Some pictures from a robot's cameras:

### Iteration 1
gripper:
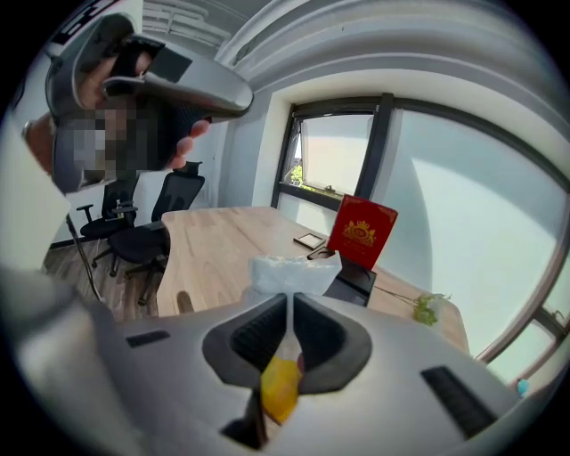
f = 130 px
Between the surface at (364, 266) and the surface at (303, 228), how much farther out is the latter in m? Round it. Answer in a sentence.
The surface at (303, 228) is farther from the camera than the surface at (364, 266) by 0.42 m.

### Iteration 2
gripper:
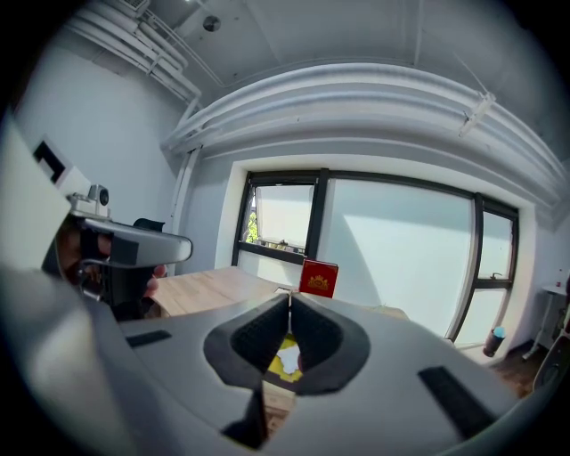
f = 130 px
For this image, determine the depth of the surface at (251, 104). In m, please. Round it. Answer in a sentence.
Measured from the camera, the surface at (251, 104) is 0.84 m away.
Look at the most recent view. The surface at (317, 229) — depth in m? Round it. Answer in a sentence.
The surface at (317, 229) lies at roughly 1.21 m from the camera.
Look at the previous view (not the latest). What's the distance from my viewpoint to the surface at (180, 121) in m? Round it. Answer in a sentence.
The estimated depth of the surface at (180, 121) from the camera is 0.07 m.
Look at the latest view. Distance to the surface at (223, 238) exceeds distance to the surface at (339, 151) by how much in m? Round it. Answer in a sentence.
The depth gap between the surface at (339, 151) and the farther surface at (223, 238) is 0.42 m.
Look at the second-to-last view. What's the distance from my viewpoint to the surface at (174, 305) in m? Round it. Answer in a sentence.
The z-distance from the camera to the surface at (174, 305) is 0.22 m.
